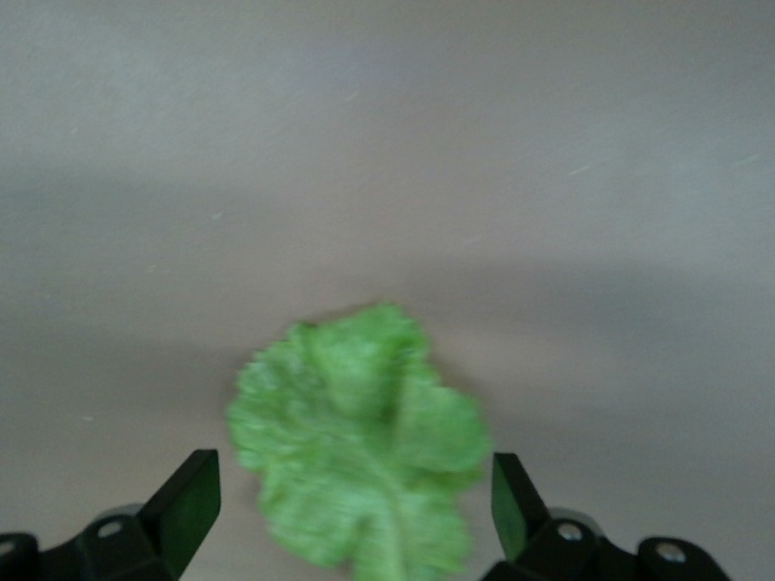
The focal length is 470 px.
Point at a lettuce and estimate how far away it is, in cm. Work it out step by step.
Location: (365, 450)
Edge pixels: (261, 491), (477, 410)
Apparent size = sqrt((477 - 261)^2 + (491 - 410)^2) = 231 px
Actual size: about 11.2 cm
Depth = focal length * actual size / apparent size = 470 * 11.2 / 231 = 22.8 cm
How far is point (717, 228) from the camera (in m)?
0.210
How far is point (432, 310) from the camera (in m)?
0.218
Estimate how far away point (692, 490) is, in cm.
23.9
